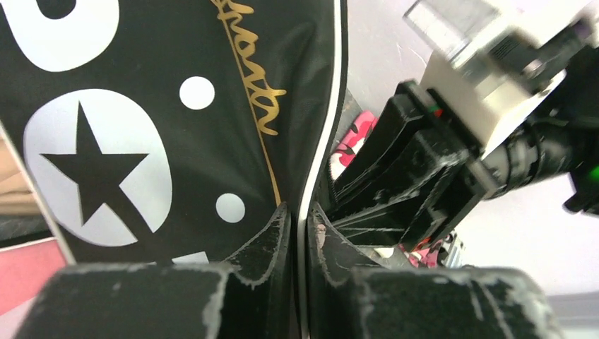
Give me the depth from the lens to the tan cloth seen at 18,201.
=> 27 cm
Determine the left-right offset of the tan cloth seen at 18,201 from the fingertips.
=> left by 25 cm
